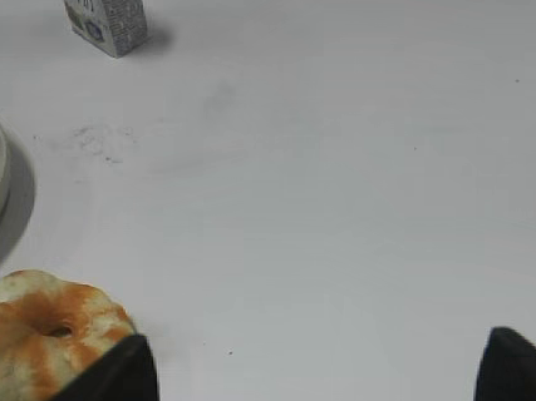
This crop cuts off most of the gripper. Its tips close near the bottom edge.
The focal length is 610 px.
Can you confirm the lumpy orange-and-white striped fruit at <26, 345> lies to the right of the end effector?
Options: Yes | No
No
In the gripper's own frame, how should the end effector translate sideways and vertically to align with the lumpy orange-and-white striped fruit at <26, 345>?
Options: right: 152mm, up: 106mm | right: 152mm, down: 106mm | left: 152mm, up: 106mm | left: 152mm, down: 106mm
left: 152mm, down: 106mm
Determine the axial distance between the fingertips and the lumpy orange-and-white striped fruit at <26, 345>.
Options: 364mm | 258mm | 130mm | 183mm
183mm
